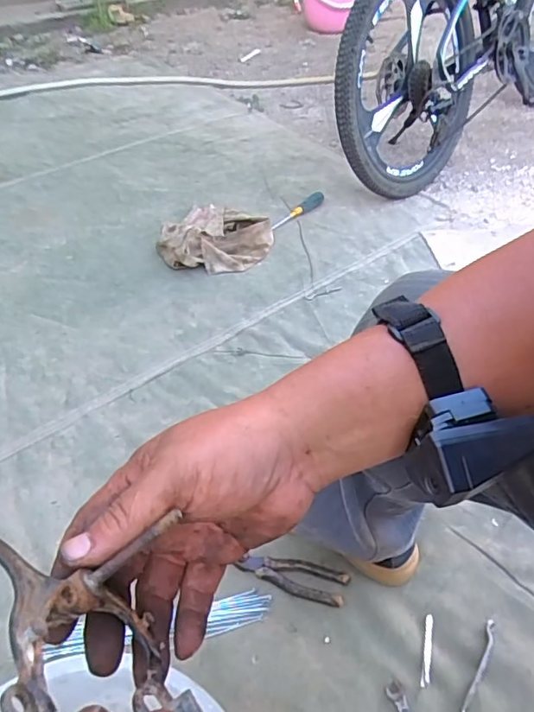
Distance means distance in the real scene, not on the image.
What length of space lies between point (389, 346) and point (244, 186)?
4.245 ft

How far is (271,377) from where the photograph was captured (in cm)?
99.5

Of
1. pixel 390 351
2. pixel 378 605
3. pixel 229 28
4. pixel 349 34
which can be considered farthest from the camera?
pixel 229 28

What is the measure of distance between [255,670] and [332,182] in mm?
1209

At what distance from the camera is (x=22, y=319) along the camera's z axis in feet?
3.520

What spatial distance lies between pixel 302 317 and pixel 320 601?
560 millimetres

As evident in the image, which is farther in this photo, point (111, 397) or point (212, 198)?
point (212, 198)

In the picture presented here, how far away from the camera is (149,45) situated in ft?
7.912

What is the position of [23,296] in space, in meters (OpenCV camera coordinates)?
(-0.510, -0.124, 1.122)

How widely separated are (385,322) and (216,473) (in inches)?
5.04

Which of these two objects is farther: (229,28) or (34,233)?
(229,28)

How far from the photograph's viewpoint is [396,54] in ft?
4.162

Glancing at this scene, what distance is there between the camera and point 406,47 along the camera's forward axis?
1.271 metres

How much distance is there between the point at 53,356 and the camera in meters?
0.998

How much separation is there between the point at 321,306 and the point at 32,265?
0.655 metres

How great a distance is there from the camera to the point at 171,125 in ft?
5.751

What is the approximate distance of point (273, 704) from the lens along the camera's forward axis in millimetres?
622

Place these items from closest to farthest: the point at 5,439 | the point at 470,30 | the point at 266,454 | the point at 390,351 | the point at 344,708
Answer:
1. the point at 266,454
2. the point at 390,351
3. the point at 344,708
4. the point at 5,439
5. the point at 470,30

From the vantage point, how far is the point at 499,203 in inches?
55.26

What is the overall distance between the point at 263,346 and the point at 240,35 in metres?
1.967

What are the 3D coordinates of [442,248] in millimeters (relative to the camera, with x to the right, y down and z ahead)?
(408, -250, 1241)

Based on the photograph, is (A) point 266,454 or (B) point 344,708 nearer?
(A) point 266,454

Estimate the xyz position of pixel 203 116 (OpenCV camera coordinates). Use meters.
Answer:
(-0.213, -0.803, 1.792)
